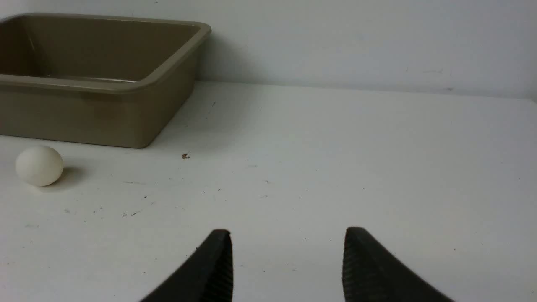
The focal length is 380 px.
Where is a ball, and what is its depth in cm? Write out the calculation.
Position in the image: (39, 165)
Edge pixels: (26, 148), (52, 183)
Size in the image = √((52 - 26)² + (183 - 148)²) = 44 px
Physical size ≈ 4.0 cm
Distance = focal length · physical size / size in the image = 380 · 4.0 / 44 = 34.5 cm
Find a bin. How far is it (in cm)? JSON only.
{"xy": [139, 83], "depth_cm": 37.7}
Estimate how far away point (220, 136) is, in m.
0.466
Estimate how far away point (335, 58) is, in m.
0.574
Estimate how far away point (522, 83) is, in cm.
55.8
